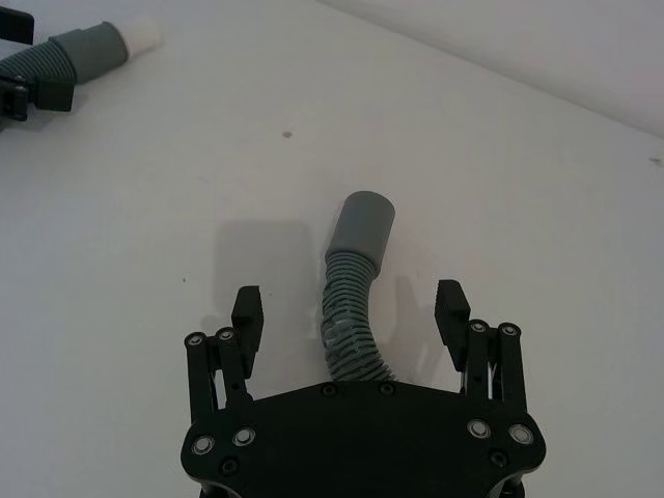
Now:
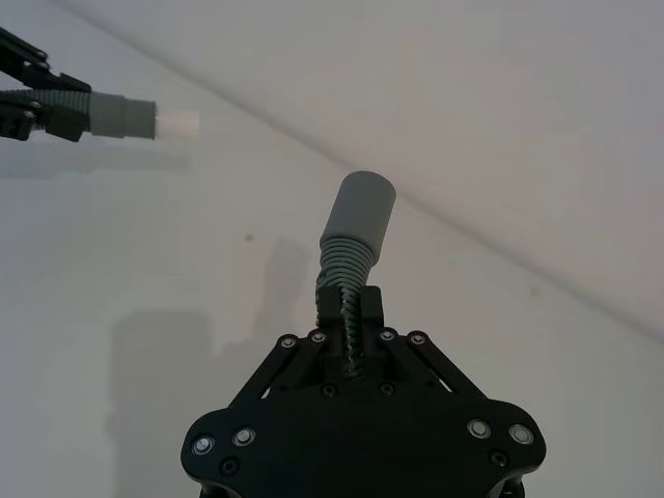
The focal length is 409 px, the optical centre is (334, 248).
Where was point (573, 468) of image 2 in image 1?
out of view
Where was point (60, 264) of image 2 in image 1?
[69, 196]
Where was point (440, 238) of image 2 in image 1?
[517, 108]
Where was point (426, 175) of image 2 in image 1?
[495, 30]
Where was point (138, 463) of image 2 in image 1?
[178, 403]
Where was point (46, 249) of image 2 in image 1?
[52, 182]
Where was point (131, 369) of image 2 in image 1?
[159, 304]
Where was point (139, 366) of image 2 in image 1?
[167, 300]
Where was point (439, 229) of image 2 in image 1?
[515, 98]
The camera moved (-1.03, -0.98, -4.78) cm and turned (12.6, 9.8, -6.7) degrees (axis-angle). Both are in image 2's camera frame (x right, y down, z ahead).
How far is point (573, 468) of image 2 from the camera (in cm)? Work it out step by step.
Match in image 1: out of view, so can't triangulate
Estimated depth: about 26.0 cm
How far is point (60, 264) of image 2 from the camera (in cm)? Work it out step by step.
Match in image 1: (69, 196)
Lens distortion: small
Corrected for the turn = (69, 196) rotated by (-12.6, -9.8, 6.7) degrees = (-35, 246)
Parallax in x = -35 - 60 = -95 px
Pixels from centre = -35 - 334 = -369 px
Depth = (focal length * move right - pixels from centre * move ahead) / parallax = (409 * (-1.03) - (-369) * (-4.78)) / (-95) = (-421.27 - 1763.82) / (-95) = -2185.09 / (-95) = 23.0 cm
